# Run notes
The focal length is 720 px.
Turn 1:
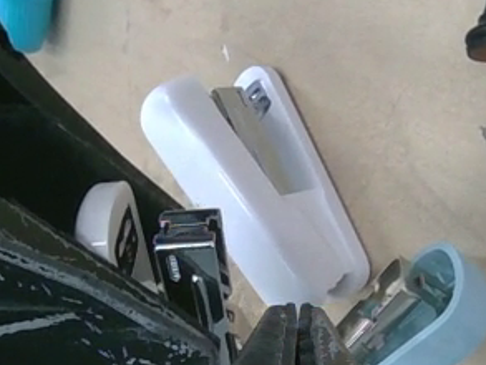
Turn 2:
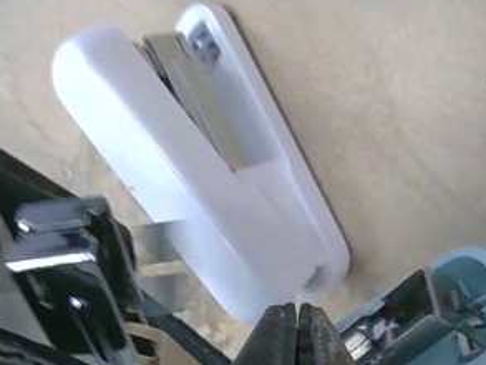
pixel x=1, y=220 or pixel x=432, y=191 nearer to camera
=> Pixel x=1, y=220
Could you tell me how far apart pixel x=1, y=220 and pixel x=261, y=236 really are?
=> 9.7 cm
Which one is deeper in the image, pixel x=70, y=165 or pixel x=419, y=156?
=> Pixel x=70, y=165
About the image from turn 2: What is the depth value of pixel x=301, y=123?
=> 23.5 cm
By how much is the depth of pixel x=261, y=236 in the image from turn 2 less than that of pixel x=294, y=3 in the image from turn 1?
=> 8.6 cm
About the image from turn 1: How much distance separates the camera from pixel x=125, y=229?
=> 17.3 cm
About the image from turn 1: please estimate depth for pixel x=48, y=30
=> 48.0 cm
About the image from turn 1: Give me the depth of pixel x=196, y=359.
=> 16.9 cm
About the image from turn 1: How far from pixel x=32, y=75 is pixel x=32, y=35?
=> 28.8 cm
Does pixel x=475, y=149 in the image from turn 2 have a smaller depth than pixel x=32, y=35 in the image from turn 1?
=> Yep
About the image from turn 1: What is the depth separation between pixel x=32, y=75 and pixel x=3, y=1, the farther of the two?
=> 25.4 cm
